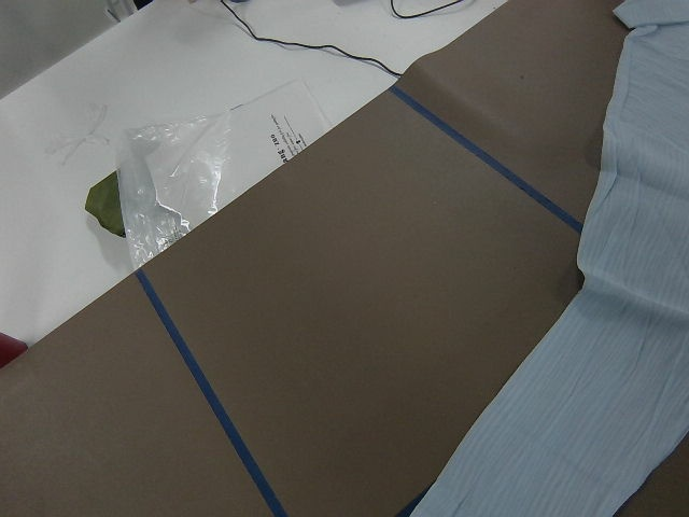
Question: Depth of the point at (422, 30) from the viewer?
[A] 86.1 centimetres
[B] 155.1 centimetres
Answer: A

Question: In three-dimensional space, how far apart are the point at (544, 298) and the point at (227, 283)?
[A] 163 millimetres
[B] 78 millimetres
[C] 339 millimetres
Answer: C

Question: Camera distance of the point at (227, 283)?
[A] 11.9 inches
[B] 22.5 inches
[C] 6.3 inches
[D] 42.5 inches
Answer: B

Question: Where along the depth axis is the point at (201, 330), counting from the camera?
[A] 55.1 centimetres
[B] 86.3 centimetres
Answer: A

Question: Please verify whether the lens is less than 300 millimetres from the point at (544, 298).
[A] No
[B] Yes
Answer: A

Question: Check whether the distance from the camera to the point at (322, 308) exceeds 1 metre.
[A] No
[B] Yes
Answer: A

